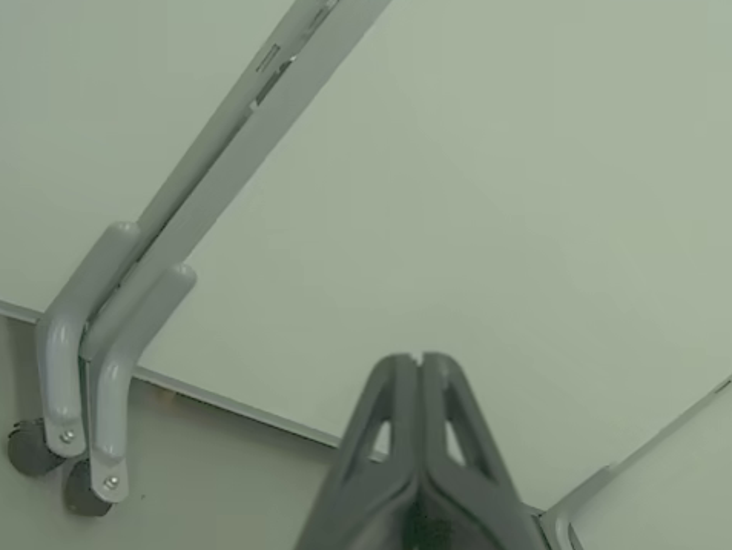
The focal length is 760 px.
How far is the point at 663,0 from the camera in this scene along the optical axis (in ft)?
2.376

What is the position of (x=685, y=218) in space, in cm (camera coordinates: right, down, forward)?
(39.4, -6.8, 89.4)

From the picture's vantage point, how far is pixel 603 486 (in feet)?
3.869

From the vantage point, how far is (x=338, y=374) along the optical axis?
3.087ft

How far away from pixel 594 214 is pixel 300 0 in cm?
44.6

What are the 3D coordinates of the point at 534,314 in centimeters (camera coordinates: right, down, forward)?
(22.0, 5.2, 95.3)

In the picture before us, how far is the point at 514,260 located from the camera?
0.893 m

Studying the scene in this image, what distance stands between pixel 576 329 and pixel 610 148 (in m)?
0.269

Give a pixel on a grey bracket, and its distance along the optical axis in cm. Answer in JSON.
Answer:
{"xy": [62, 364], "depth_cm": 80.3}

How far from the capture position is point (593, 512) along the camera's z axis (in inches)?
46.48

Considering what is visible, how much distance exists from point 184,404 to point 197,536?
193 mm

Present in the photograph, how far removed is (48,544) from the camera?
736 mm

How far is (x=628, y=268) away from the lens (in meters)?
0.927

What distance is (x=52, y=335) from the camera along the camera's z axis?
0.802m

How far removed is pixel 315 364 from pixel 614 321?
401 mm
